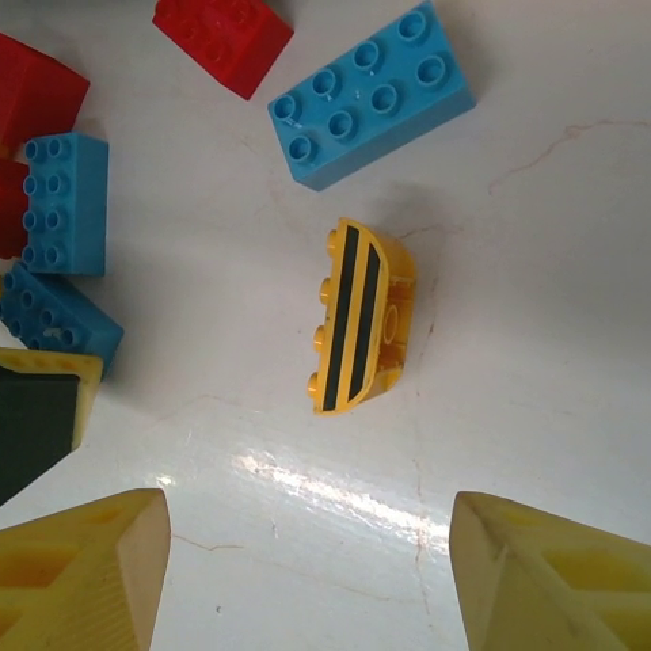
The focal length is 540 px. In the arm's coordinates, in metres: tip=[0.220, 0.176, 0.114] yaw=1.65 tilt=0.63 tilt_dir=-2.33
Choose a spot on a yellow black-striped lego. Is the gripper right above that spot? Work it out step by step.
Yellow black-striped lego: at (366, 294)
Spot straight below the gripper: (438, 419)
Offset right in the picture ≈ -0.015 m
Offset up in the picture ≈ 0.042 m
Picture right, in the arm's axes = (cos(yaw), sin(yaw)) = (cos(1.65), sin(1.65)) = (-0.079, 0.997)
Picture up, in the arm's axes = (-sin(yaw), cos(yaw)) = (-0.997, -0.079)
Move = offset right × picture right + offset up × picture up = -0.015 × (-0.079, 0.997) + 0.042 × (-0.997, -0.079) = (-0.041, -0.018) m
New position = tip + move = (0.220, 0.176) + (-0.041, -0.018) = (0.179, 0.158) m
Length of the move = √((-0.041)² + (-0.018)²) = 0.045 m
Lined up (within 0.02 m)? 0.045 ≥ 0.02, so no
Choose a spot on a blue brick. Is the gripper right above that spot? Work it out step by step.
Blue brick: at (396, 87)
Spot straight below the gripper: (438, 419)
Offset right in the picture ≈ -0.009 m
Offset up in the picture ≈ 0.109 m
Picture right, in the arm's axes = (cos(yaw), sin(yaw)) = (cos(1.65), sin(1.65)) = (-0.079, 0.997)
Picture up, in the arm's axes = (-sin(yaw), cos(yaw)) = (-0.997, -0.079)
Move = offset right × picture right + offset up × picture up = -0.009 × (-0.079, 0.997) + 0.109 × (-0.997, -0.079) = (-0.108, -0.018) m
New position = tip + move = (0.220, 0.176) + (-0.108, -0.018) = (0.112, 0.158) m
Length of the move = √((-0.108)² + (-0.018)²) = 0.109 m
Lined up (within 0.02 m)? 0.109 ≥ 0.02, so no
